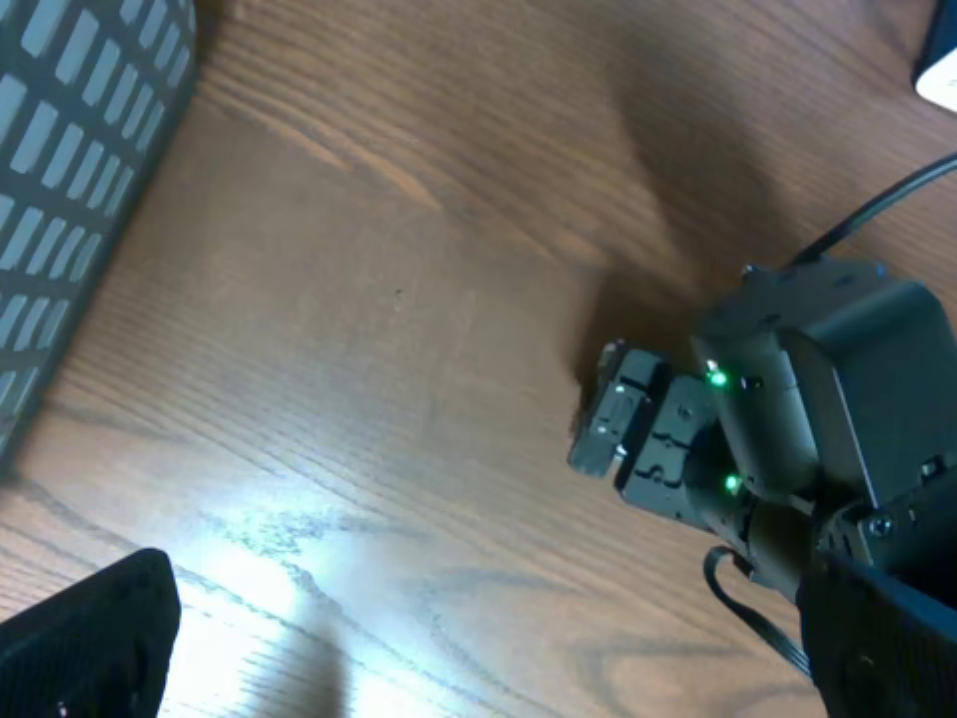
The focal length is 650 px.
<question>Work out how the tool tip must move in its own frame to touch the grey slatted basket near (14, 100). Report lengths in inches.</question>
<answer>6.1 to the left, 2.2 up and 6.1 forward</answer>
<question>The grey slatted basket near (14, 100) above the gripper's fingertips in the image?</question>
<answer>yes</answer>
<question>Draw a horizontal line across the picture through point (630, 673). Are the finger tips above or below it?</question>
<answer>above</answer>
